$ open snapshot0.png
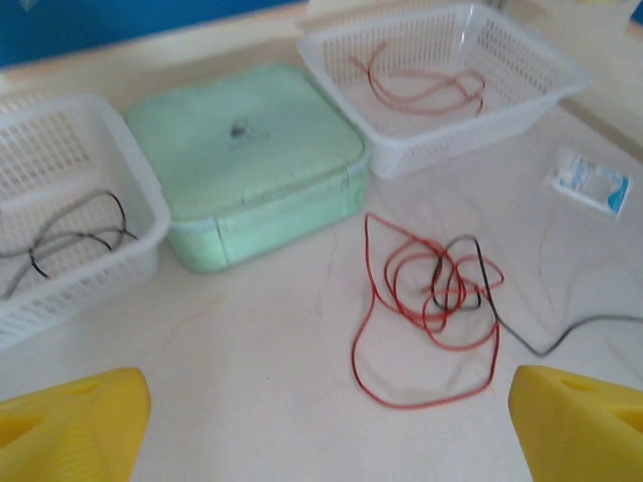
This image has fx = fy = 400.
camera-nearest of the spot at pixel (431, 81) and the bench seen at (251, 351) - the bench seen at (251, 351)
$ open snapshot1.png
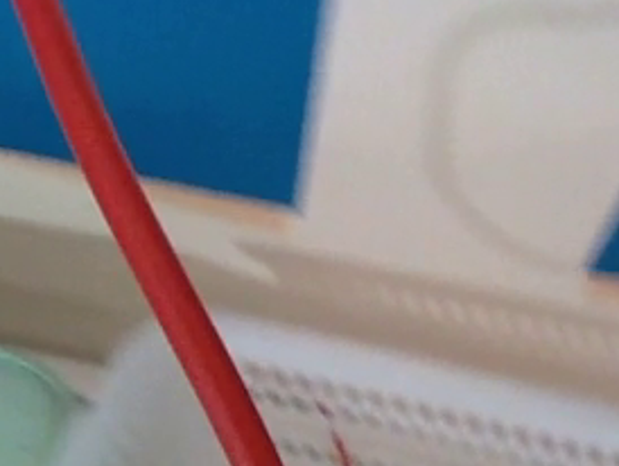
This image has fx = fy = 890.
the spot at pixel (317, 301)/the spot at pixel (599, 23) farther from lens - the spot at pixel (317, 301)
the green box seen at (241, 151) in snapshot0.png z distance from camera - 448 mm
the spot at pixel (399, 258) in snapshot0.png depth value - 480 mm
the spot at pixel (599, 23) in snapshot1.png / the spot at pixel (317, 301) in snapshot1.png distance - 187 mm
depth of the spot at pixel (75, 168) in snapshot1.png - 383 mm
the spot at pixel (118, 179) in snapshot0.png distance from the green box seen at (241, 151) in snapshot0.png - 172 mm
